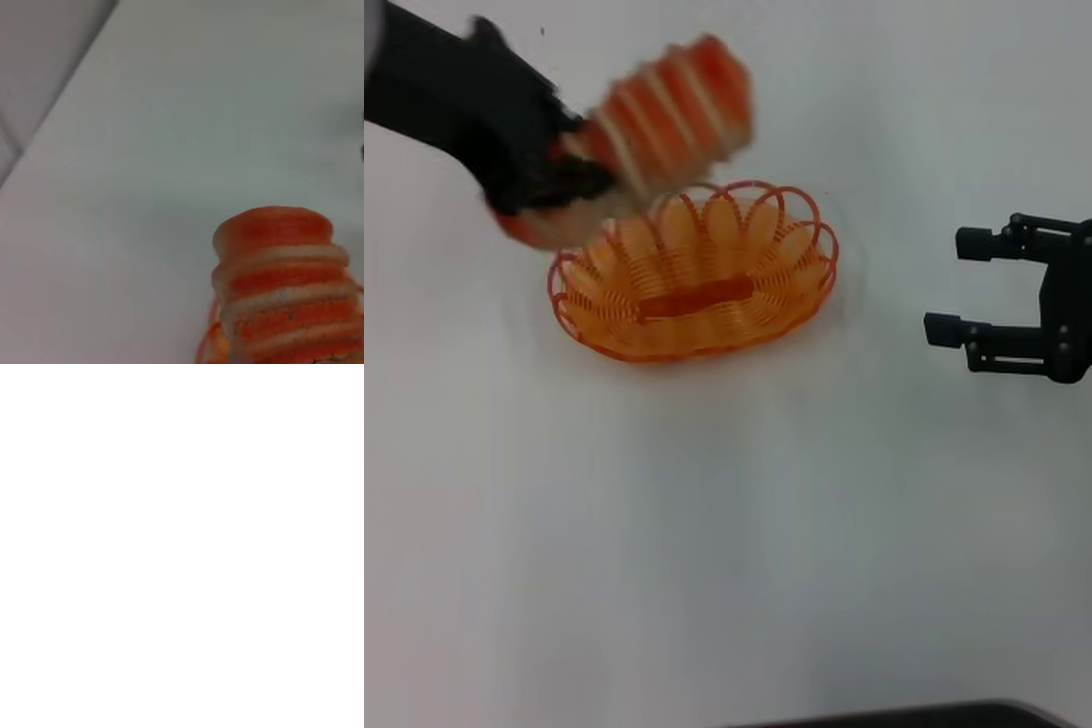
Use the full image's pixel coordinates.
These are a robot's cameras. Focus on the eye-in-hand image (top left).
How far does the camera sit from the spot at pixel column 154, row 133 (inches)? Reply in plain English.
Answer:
The distance between the lens and the spot at pixel column 154, row 133 is 19.9 inches.
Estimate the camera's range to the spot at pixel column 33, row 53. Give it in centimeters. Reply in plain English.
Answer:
From the lens, the spot at pixel column 33, row 53 is about 51.2 centimeters away.
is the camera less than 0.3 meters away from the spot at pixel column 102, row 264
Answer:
No.
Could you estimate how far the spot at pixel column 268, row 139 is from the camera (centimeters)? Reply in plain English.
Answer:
The z-distance from the camera to the spot at pixel column 268, row 139 is 47.6 centimeters.
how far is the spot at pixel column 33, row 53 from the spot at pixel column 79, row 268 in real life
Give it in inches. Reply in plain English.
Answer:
The actual distance between the spot at pixel column 79, row 268 and the spot at pixel column 33, row 53 is close to 9.7 inches.
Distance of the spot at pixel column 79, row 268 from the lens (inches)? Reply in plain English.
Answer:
The z-distance from the camera to the spot at pixel column 79, row 268 is 16.3 inches.
